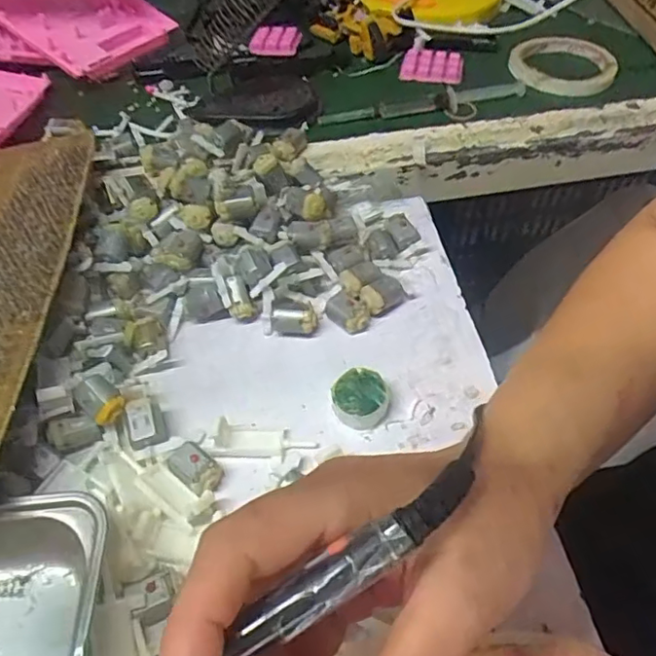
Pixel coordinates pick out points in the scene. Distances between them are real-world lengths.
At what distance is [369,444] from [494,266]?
816 mm

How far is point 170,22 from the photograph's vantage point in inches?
24.22

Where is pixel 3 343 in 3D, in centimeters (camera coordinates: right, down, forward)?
(-17.5, 0.8, 31.6)

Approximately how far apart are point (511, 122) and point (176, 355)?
343 millimetres

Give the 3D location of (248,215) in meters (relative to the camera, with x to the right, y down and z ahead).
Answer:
(-0.057, -0.080, 0.419)

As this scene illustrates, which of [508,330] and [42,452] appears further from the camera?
[508,330]

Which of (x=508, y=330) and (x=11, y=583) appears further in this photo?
(x=508, y=330)

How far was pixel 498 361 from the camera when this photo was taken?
94.2cm

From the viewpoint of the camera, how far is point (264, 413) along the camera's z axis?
35.1cm

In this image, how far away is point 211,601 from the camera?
15.2 cm

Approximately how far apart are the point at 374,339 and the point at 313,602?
0.234 metres

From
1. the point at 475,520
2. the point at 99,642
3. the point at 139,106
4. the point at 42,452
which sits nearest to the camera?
the point at 475,520

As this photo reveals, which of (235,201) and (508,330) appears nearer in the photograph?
(235,201)

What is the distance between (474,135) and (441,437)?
0.278 meters

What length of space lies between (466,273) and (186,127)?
69.1cm

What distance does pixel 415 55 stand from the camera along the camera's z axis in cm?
59.2

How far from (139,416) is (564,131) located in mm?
410

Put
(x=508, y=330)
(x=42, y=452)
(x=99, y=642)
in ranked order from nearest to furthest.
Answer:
(x=99, y=642) → (x=42, y=452) → (x=508, y=330)

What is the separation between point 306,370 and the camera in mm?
372

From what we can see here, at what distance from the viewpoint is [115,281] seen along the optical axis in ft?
1.318

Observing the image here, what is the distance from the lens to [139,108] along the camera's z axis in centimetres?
55.8

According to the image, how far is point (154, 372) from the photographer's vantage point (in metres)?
0.372

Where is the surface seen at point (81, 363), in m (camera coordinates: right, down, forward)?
(-0.152, 0.022, 0.361)
